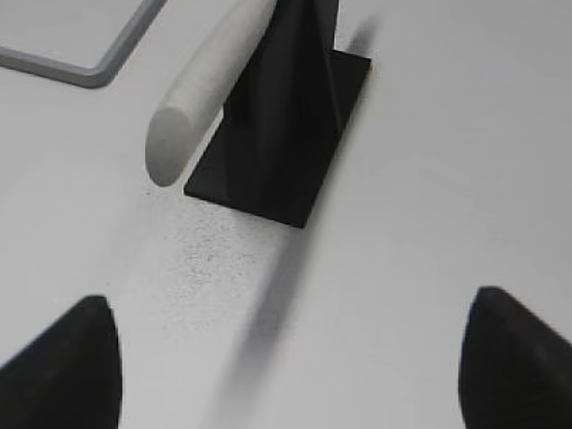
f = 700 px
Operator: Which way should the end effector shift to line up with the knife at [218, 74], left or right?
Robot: Should be left.
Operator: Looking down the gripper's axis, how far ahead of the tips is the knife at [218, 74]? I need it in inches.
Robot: 7 inches.
